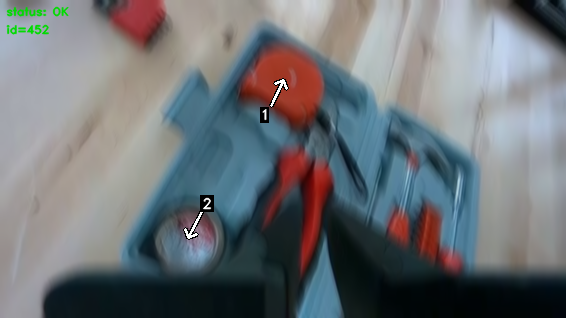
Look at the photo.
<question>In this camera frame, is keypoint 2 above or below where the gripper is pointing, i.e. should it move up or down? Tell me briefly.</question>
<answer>Down, in the camera frame.</answer>
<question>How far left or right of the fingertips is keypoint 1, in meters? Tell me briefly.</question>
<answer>0.012 m left to line up with keypoint 1.</answer>
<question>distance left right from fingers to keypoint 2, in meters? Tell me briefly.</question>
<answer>Approximately 0.072 m left.</answer>
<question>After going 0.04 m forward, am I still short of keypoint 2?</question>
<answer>Yep</answer>
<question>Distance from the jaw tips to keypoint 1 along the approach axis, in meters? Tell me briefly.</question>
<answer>Around 0.134 m to go.</answer>
